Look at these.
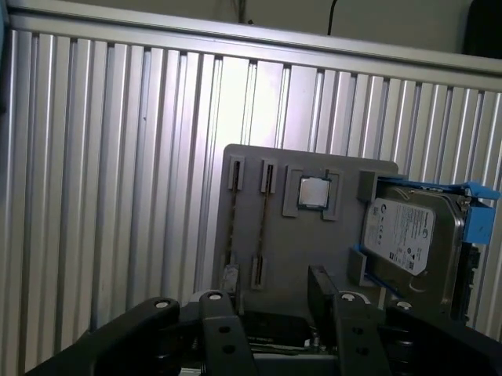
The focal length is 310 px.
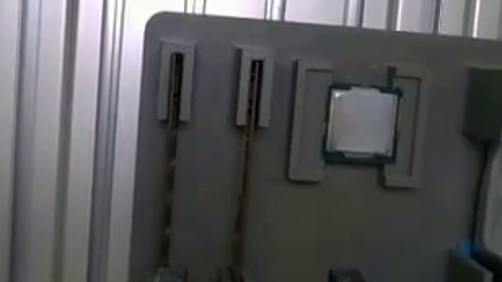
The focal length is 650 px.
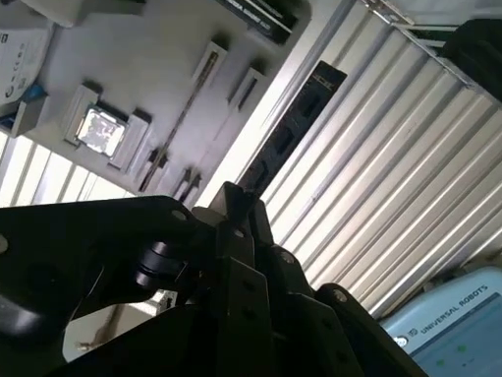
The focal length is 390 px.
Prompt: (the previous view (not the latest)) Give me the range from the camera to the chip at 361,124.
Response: The camera is 0.303 meters from the chip at 361,124.

